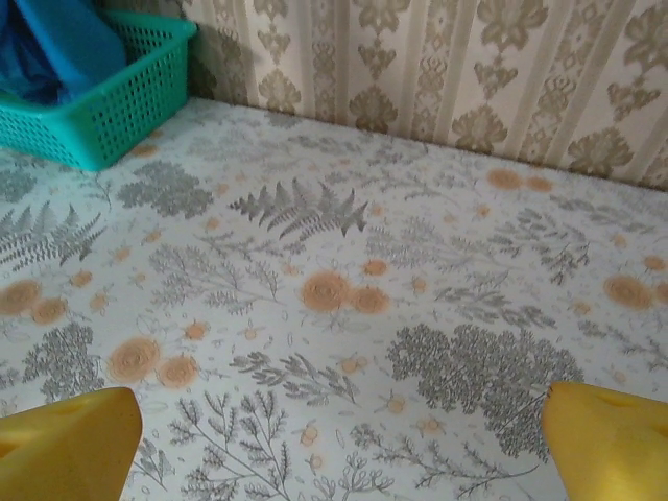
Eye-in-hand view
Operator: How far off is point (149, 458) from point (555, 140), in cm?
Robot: 52.7 centimetres
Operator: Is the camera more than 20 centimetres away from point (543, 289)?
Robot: yep
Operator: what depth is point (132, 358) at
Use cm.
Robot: 33.8 centimetres
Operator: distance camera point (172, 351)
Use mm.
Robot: 342 millimetres
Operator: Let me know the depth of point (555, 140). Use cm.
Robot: 48.8 centimetres
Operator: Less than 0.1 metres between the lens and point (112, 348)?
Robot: nope
